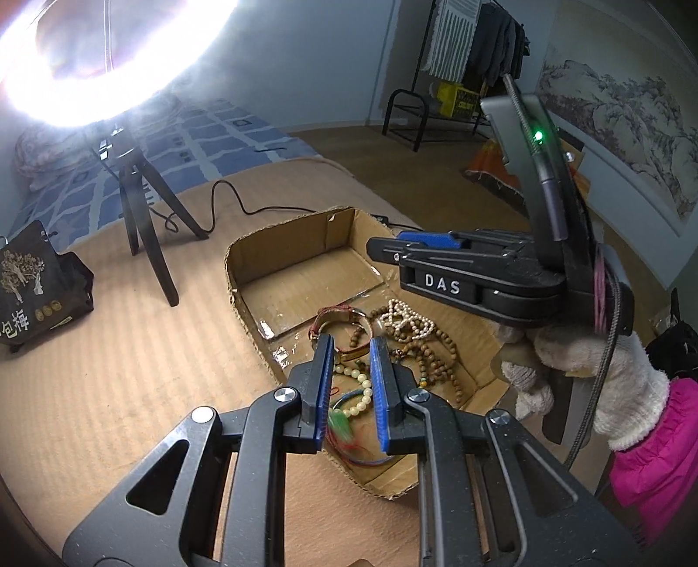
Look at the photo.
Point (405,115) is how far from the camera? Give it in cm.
about 200.9 cm
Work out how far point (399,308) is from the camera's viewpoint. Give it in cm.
about 28.6 cm
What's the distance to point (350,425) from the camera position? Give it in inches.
about 8.0 in
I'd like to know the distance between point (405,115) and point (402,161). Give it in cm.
about 90.8 cm
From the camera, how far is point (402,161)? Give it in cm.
about 147.1 cm
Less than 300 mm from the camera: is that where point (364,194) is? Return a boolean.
false
